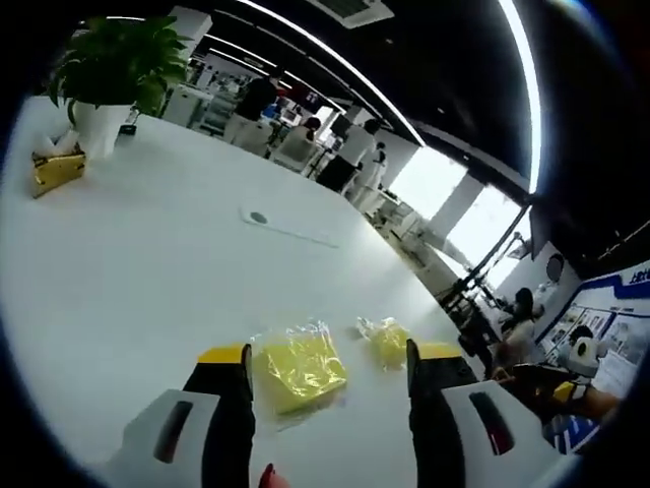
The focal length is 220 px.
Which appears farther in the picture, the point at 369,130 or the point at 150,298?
the point at 369,130

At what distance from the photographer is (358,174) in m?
3.571

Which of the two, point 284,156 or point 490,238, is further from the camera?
point 490,238

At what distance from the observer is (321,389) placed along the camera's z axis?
186mm

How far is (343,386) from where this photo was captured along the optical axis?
9.76 inches

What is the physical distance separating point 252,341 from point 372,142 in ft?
9.131

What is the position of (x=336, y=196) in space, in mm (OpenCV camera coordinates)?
(42, -273, 1206)

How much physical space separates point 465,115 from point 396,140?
3.345 meters

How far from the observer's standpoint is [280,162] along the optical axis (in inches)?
93.33

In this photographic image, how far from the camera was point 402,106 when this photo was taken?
4.198 metres

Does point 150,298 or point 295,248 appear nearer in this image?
point 150,298

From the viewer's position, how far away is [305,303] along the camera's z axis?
0.349 meters

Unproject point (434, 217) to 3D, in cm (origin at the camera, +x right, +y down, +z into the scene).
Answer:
(254.8, -67.0, 476.8)

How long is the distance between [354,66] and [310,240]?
4339 mm

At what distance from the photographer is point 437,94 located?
108.25 inches

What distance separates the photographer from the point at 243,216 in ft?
1.466

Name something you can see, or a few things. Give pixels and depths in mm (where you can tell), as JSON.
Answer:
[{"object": "white table", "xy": [131, 275]}, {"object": "potted plant", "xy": [107, 66]}, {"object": "rounder block", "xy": [388, 341], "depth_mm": 335}, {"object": "small yellow box", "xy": [56, 167]}, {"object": "squarer block", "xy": [298, 369], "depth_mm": 193}]

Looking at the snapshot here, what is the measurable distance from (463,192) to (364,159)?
2.776 metres
